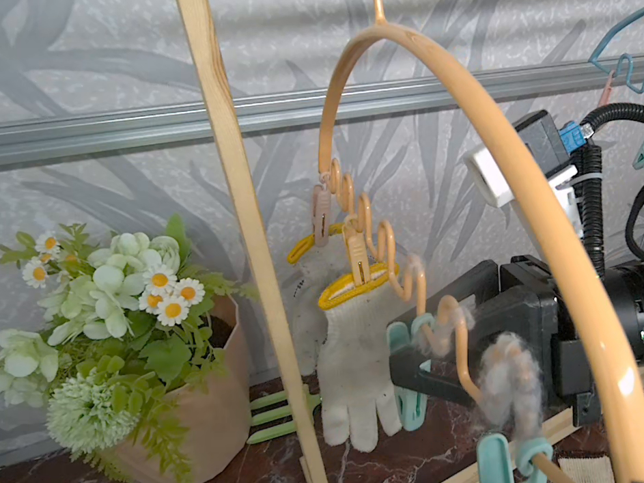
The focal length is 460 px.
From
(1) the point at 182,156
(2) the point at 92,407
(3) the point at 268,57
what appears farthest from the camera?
(1) the point at 182,156

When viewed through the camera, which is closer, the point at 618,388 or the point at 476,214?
the point at 618,388

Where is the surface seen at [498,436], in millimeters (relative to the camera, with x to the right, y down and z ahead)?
(70, 74, 172)

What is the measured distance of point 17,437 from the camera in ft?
2.424

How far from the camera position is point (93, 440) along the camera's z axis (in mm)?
430

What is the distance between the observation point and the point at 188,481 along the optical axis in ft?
1.616

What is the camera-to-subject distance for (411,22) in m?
0.568

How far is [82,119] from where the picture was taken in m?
0.536

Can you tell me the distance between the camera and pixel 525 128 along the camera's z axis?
0.216m

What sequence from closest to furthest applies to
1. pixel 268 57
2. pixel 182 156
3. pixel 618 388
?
pixel 618 388 < pixel 268 57 < pixel 182 156

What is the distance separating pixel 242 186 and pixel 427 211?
1.618 ft

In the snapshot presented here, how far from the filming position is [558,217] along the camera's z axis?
0.087m

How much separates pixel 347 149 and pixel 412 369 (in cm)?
45.2

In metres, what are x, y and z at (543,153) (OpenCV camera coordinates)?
(0.113, -0.043, 0.216)

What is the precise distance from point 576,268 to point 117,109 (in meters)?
0.543

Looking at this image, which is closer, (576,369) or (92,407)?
(576,369)

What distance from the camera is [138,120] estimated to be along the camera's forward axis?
53.5cm

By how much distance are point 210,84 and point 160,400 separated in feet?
1.019

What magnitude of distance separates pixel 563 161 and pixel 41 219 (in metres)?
0.572

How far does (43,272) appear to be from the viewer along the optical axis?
47.1cm

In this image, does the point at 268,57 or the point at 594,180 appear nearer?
the point at 594,180

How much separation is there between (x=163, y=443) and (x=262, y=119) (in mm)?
322

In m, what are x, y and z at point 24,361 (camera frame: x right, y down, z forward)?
(-0.223, 0.089, 0.444)
